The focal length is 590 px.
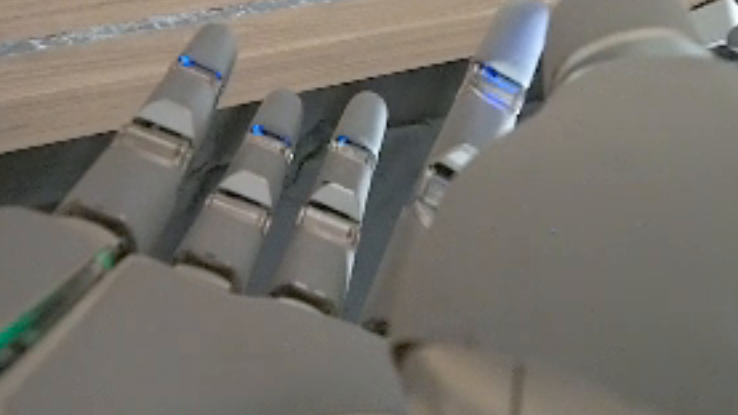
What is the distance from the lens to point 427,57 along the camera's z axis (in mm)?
576

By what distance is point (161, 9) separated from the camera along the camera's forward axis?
0.28 metres

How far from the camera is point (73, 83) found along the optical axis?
35.7 cm

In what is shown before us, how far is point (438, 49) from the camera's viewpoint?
55.0 centimetres

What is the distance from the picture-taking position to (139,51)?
33.2 centimetres

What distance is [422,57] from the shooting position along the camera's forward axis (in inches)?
22.43

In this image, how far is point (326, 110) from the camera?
61.9 cm

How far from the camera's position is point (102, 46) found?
0.31 metres
